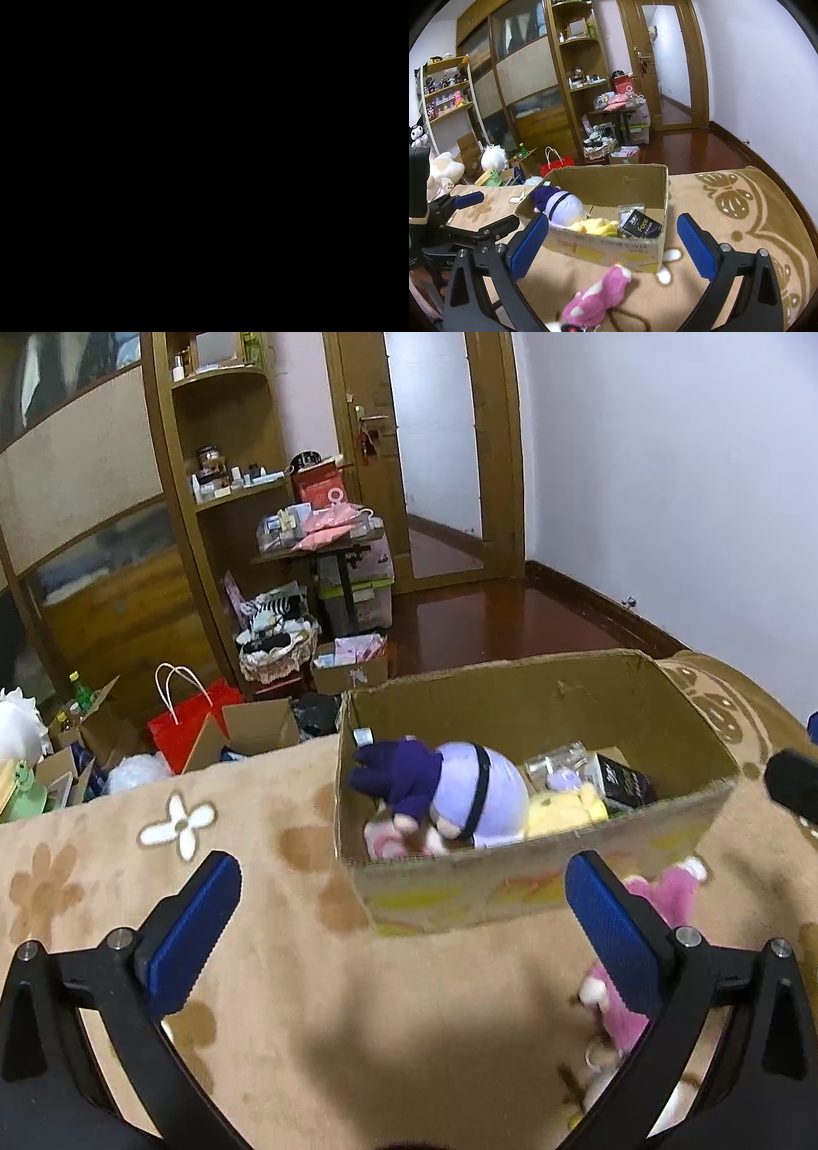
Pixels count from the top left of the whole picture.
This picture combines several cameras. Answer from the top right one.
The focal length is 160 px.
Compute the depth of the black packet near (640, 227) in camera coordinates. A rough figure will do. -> 25 centimeters.
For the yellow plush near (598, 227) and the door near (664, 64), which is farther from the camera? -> The door.
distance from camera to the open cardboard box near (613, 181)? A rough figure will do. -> 30 centimeters.
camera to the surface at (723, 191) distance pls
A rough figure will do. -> 30 centimeters.
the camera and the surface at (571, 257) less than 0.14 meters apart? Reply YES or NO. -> NO.
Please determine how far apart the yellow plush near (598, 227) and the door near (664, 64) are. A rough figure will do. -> 191 centimeters.
